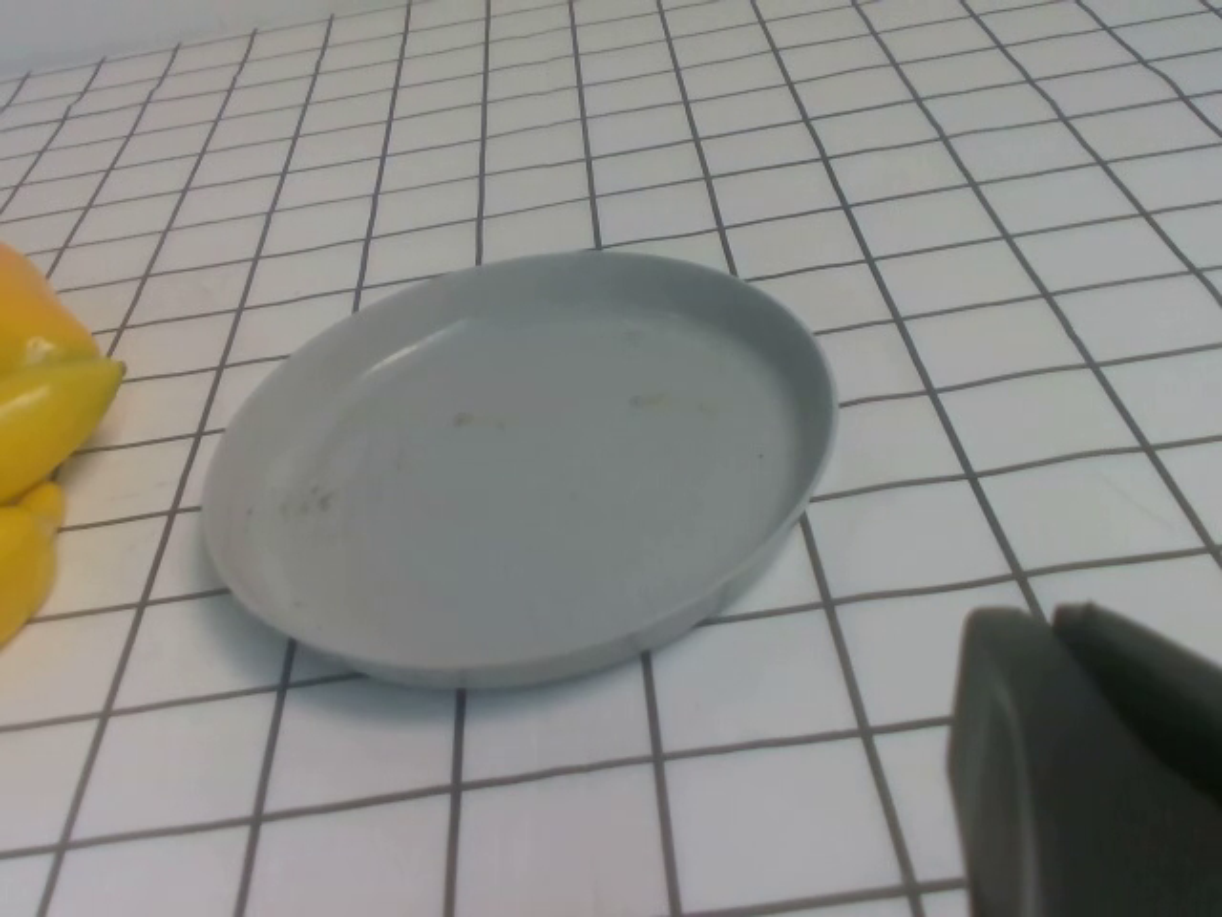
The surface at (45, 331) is 3cm above the table.
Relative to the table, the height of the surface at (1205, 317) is 0cm.
